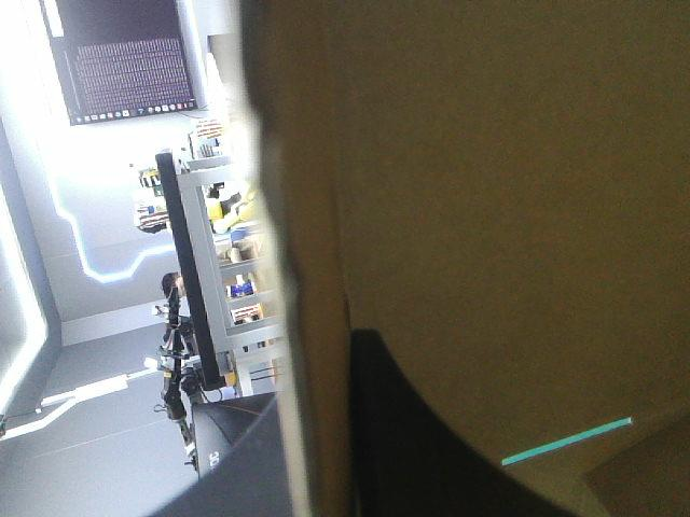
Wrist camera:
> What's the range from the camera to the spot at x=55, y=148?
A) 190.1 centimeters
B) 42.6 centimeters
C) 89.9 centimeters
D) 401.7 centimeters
D
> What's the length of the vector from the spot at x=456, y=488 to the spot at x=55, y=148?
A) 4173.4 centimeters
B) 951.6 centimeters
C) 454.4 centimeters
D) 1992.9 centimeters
C
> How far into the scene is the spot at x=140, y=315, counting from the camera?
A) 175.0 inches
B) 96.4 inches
A
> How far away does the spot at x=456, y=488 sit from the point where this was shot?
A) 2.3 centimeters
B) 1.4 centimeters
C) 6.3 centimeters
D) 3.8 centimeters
C
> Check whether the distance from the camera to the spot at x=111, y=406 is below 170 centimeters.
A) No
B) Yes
A
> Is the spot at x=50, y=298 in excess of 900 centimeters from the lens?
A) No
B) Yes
A
